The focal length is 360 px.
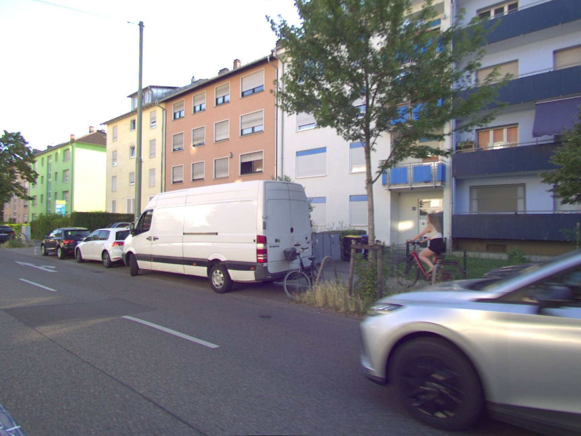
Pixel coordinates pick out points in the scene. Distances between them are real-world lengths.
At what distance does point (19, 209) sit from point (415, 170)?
68.3 m

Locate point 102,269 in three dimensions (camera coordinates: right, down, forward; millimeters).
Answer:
(-7263, 1948, 13642)

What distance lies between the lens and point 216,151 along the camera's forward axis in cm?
2751

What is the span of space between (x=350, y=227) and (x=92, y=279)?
43.4 ft

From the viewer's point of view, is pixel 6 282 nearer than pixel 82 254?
Yes

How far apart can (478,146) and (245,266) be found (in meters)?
14.4

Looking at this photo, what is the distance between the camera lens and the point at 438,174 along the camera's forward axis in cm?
1665

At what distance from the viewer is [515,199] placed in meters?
16.6

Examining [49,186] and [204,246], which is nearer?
[204,246]

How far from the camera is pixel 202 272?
895cm

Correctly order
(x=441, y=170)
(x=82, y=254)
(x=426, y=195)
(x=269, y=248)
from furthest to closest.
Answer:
(x=426, y=195) → (x=441, y=170) → (x=82, y=254) → (x=269, y=248)

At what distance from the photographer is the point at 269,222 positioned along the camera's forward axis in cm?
788

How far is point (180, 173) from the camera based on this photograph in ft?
101

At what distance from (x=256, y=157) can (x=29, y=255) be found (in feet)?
48.2

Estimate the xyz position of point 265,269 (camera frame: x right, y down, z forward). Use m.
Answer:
(-0.53, 1.07, 7.71)

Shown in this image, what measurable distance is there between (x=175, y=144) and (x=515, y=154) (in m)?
25.3

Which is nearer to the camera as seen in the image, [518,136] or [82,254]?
[82,254]

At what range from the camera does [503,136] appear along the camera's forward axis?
56.4 feet

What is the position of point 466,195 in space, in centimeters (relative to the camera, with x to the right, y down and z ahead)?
(827, -102, 1755)

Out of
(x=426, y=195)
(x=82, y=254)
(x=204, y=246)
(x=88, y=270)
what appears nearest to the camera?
(x=204, y=246)

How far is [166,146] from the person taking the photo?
31.9 meters

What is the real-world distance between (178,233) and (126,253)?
3.01m

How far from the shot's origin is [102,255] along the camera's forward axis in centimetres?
1350
